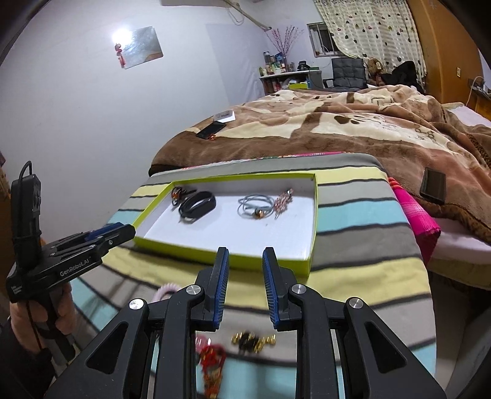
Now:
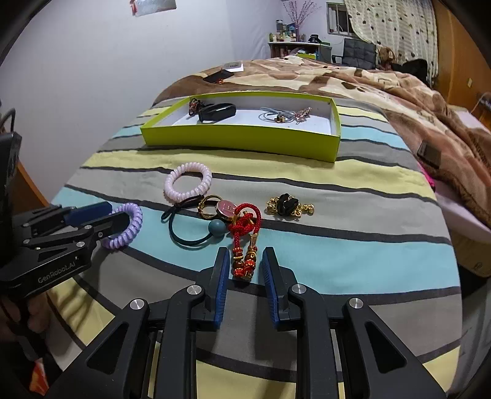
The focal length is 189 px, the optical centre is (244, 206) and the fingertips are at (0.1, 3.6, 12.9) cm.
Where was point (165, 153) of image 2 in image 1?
[151, 260]
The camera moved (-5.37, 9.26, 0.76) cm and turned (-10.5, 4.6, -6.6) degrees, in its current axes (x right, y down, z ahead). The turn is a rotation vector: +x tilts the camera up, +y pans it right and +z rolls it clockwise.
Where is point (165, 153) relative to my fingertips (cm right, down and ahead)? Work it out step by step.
Same point in image 1: (151, 260)
Lens distortion: too large to triangulate
Depth by eye ≈ 23.9 cm
Right of the camera ≈ -11.0 cm
Down from the camera ≈ -7.4 cm
Offset = (right, down, depth) − fingertips = (-11.0, -7.4, 23.9) − (0.1, 3.6, 12.9) = (-11.1, -11.0, 11.0) cm
Between the fingers? no
